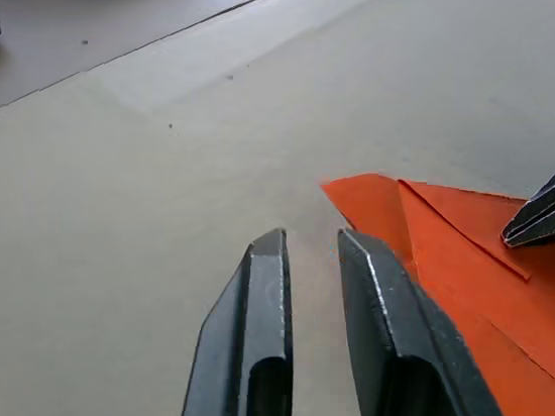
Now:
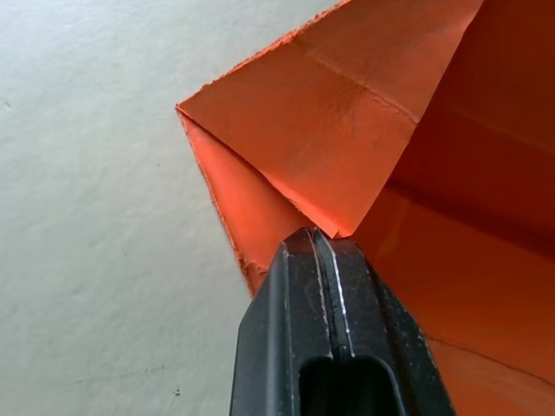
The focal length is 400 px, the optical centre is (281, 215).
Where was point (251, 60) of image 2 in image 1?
[451, 185]
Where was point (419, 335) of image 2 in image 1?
on the gripper
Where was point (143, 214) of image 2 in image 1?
hidden
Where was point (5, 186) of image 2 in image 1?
[276, 220]
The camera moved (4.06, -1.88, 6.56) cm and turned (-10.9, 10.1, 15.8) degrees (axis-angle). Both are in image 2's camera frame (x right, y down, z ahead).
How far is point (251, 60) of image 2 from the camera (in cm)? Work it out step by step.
Same point in image 1: (451, 185)
Lens distortion: small
With the camera's turn undone = (451, 185) rotated by (10.9, -10.1, -15.8) degrees = (354, 75)
Parallax in x = 354 - 251 = 103 px
Pixels from centre = 354 - 281 = 73 px
Depth = (focal length * move right - pixels from centre * move ahead) / parallax = (400 * 4.06 - 73 * 6.56) / 103 = (1624 - 478.88) / 103 = 1145.12 / 103 = 11.1 cm
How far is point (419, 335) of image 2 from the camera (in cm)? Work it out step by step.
Same point in image 1: it moves with the camera, so can't triangulate
Estimated depth ~ 6.5 cm
